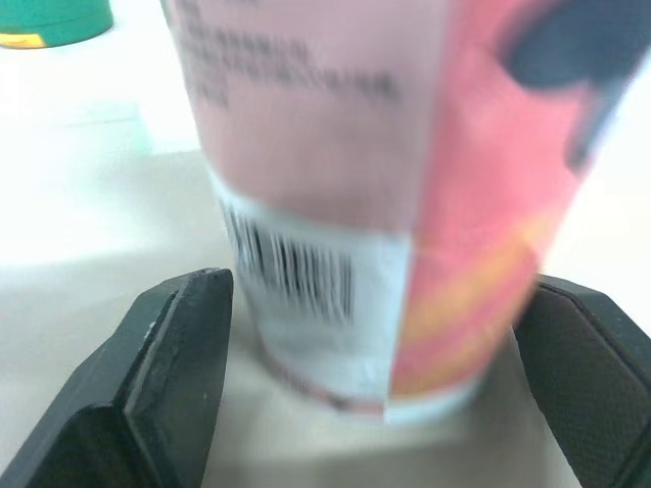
Which is the more distant of the surface at (533, 293) and the surface at (125, 232)?

the surface at (125, 232)

Which is the more distant of the surface at (30, 329) and the surface at (345, 322)?

the surface at (30, 329)

i need the depth for the surface at (215, 426)
(Unit: m)

0.081 meters

Checking: how far is the surface at (545, 374) from my camera right now? (Unit: m)

0.077 meters

